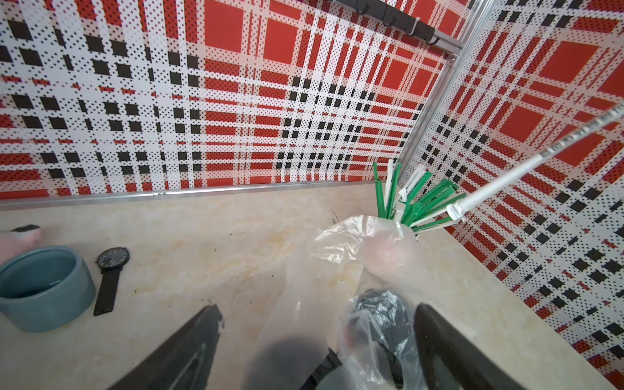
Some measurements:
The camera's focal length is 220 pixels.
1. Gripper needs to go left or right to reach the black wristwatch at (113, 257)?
Left, as far as I can tell.
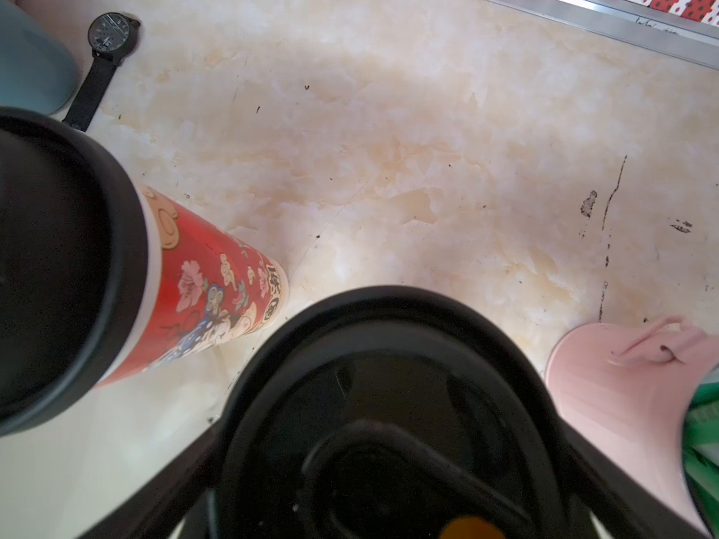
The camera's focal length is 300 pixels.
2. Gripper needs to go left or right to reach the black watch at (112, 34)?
Left, as far as I can tell.
